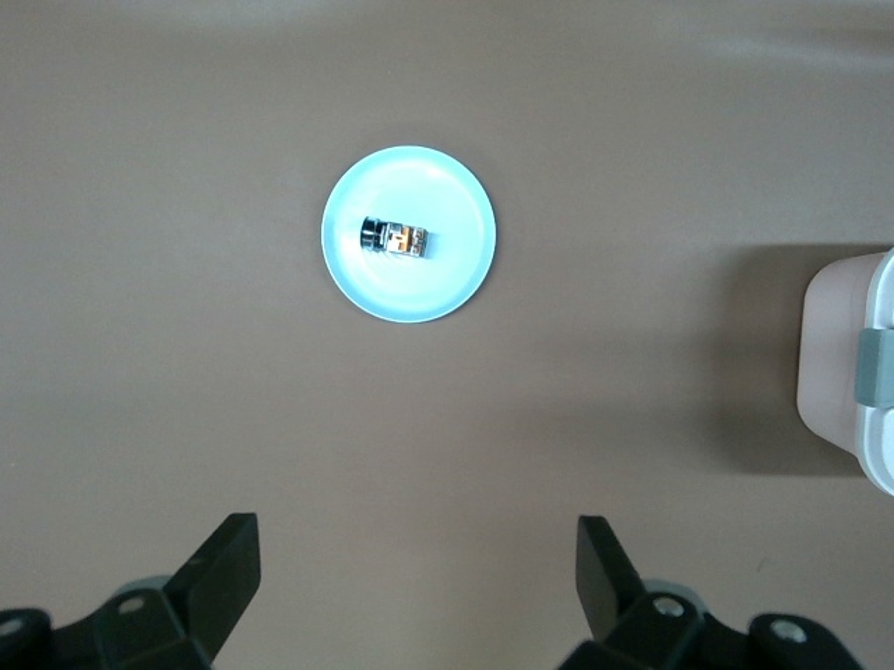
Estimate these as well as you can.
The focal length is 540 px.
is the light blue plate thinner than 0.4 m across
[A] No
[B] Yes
B
